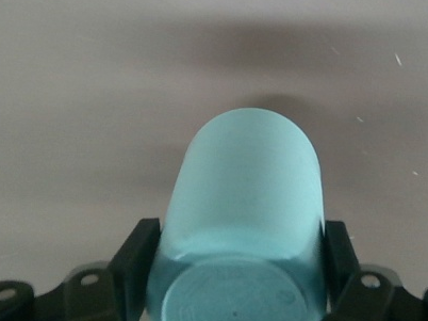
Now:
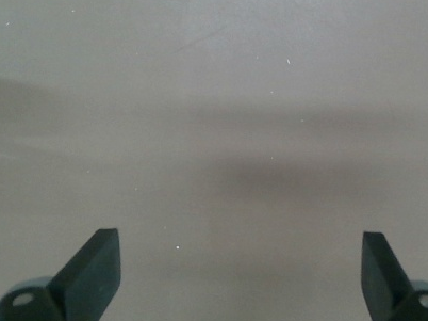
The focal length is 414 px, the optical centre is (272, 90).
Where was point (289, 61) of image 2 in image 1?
[399, 54]
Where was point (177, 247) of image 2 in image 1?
out of view
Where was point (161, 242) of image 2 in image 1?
out of view
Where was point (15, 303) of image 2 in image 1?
on the gripper
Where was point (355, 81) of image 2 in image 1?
out of view
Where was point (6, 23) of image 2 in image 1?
out of view
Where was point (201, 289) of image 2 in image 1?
out of view
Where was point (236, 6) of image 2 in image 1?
out of view
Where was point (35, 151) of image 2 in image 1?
out of view
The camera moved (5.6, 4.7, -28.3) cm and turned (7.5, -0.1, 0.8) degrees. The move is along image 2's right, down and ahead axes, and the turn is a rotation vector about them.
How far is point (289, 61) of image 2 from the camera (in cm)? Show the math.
Match in image 1: (399, 54)
Lens distortion: small
With the camera's turn undone = (399, 54) rotated by (-7.5, 0.1, -0.8) degrees = (399, 107)
Disparity in x = 399 - 289 = 110 px
Pixels from centre = 399 - 272 = 127 px
Depth = (focal length * move right - pixels from centre * move ahead) / disparity = (414 * 5.6 - 127 * (-28.3)) / 110 = (2318.4 - (-3594.1)) / 110 = 5912.5 / 110 = 53.8 cm
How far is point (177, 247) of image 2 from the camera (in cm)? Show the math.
Match in image 1: out of view, so can't triangulate
Depth ~ 56.7 cm
